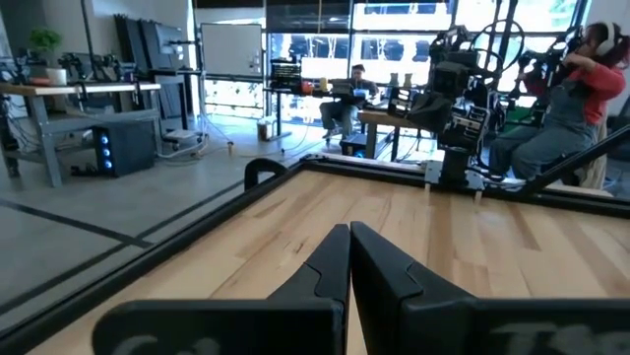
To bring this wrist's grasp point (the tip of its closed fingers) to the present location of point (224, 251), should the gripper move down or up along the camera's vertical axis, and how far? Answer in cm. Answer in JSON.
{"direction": "down", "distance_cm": 8.0}

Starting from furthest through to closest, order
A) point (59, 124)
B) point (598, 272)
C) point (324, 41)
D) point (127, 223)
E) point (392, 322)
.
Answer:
1. point (324, 41)
2. point (59, 124)
3. point (127, 223)
4. point (598, 272)
5. point (392, 322)

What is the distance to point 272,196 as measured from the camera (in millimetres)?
641

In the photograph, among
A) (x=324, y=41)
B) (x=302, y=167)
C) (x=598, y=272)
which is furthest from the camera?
(x=324, y=41)

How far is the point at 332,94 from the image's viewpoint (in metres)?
3.761

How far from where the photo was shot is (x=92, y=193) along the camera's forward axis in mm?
2652

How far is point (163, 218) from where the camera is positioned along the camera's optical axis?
230.3 centimetres

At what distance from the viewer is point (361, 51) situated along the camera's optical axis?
401.3cm

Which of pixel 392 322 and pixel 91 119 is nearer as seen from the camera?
pixel 392 322

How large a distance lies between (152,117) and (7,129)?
1221mm

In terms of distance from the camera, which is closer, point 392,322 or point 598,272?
point 392,322

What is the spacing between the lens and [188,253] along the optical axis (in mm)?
436

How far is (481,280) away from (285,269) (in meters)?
0.252

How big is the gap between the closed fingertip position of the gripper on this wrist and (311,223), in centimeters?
43.4

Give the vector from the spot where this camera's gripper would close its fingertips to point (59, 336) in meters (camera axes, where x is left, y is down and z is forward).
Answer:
(0.251, 0.126, 0.185)

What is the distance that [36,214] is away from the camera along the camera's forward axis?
2.265 m

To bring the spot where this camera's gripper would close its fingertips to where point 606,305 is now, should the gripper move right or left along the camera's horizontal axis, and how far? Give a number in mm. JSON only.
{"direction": "right", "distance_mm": 22}

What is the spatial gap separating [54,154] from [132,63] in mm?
1357

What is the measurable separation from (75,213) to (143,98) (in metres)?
1.790

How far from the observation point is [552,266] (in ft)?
1.453

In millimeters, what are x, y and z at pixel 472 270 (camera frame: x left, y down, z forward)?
(-207, 120, 427)

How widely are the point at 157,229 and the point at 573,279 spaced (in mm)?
2240

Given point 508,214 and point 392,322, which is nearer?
point 392,322

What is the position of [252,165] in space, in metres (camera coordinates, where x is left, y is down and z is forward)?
(0.150, -0.036, 0.730)

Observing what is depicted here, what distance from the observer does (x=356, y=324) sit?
0.328m

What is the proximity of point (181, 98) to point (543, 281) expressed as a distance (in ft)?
15.066

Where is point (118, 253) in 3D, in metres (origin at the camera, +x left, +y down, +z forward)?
(1.169, 0.426, 1.854)
